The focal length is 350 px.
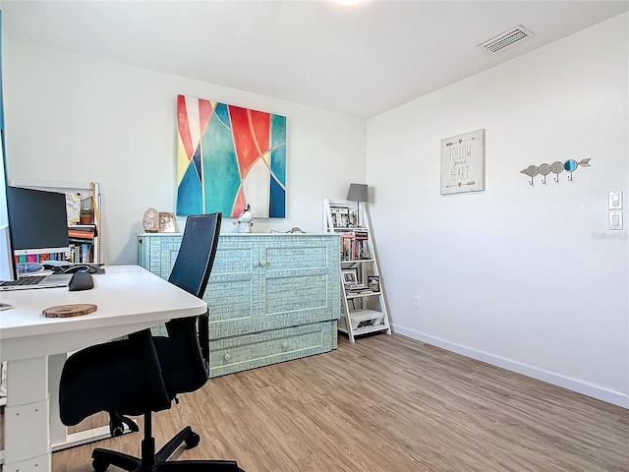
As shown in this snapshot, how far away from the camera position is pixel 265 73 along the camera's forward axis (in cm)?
292

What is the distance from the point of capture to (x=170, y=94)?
2.94m

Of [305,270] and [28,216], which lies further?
[305,270]

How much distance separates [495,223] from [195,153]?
2560 mm

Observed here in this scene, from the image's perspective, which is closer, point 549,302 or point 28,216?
point 28,216

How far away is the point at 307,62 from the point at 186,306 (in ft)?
7.62

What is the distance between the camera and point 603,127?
2252 millimetres

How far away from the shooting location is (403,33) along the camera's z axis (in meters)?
2.33

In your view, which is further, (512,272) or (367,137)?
(367,137)

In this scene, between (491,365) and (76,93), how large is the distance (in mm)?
3816

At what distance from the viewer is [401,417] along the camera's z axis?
6.61 ft

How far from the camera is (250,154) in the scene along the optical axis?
326 cm

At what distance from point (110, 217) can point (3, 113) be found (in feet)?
2.97

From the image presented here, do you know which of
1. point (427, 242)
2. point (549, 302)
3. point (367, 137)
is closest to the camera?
point (549, 302)

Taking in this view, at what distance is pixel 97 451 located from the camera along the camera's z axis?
59.5 inches

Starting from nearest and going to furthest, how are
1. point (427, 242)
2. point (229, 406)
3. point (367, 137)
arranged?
point (229, 406)
point (427, 242)
point (367, 137)

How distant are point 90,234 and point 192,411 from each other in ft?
4.66

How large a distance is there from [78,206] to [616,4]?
3.66m

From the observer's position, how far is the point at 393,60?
2.70 m

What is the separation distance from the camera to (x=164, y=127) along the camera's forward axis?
2.92 metres

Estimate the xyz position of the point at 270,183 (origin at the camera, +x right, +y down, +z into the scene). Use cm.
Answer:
(-42, -50, 338)

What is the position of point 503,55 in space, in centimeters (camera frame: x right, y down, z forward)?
(142, -136, 264)

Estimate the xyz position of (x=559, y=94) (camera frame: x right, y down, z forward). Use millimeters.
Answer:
(1713, -986, 2459)
